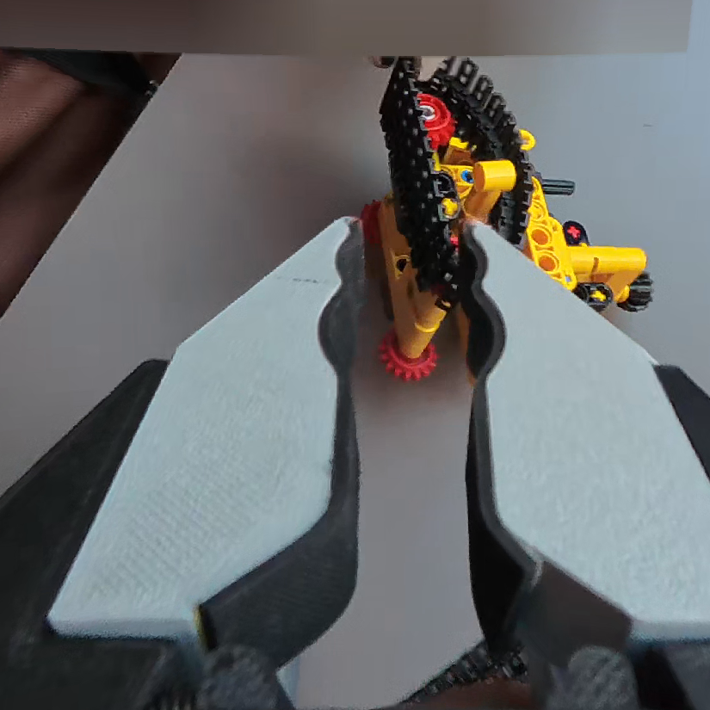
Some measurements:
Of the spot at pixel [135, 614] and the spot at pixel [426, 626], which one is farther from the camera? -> the spot at pixel [426, 626]
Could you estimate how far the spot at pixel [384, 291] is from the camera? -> ~0.238 metres
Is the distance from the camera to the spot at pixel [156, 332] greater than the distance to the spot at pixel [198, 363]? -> yes
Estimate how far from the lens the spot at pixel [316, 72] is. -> ~0.258 metres
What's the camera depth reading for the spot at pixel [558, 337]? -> ~0.098 metres
